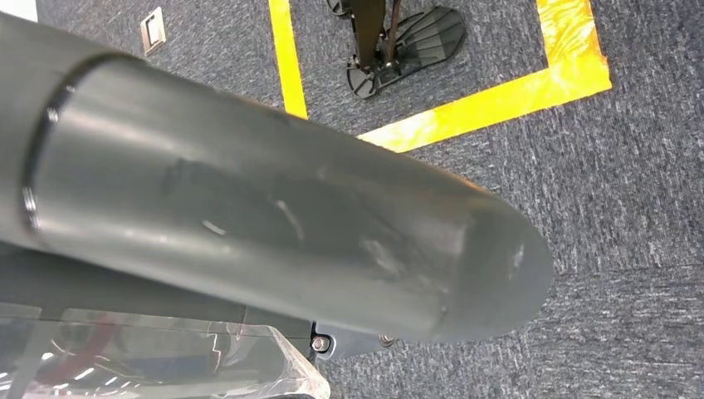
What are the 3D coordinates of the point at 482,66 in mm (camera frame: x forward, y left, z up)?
(634, -234, 244)

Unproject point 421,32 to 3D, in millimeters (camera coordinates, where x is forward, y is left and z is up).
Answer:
(681, -135, 328)

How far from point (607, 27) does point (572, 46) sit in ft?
0.16

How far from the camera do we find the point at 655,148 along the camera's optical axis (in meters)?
0.51

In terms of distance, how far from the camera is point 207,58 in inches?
40.15

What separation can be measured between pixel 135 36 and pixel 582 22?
1271 millimetres

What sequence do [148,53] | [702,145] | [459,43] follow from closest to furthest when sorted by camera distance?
[702,145] < [459,43] < [148,53]

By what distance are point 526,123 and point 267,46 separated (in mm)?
644

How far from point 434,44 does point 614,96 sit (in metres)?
0.31

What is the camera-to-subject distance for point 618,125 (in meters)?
0.53

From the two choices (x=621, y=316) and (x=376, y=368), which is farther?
(x=376, y=368)

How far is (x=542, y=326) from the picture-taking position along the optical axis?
59.1 centimetres

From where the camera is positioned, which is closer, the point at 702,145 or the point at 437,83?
the point at 702,145

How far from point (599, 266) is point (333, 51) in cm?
66.3

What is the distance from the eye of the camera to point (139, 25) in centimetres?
116.0

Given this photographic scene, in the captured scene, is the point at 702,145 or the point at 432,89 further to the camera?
the point at 432,89

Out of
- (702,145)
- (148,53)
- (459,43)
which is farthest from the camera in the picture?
(148,53)

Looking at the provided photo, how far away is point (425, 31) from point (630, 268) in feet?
1.73

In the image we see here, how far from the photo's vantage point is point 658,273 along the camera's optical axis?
50.9cm

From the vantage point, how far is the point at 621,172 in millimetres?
530

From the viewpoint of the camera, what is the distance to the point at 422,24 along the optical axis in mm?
680

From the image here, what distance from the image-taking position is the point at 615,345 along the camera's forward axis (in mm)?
537

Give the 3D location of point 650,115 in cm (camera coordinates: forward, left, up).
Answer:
(51.0, -43.2, 12.7)
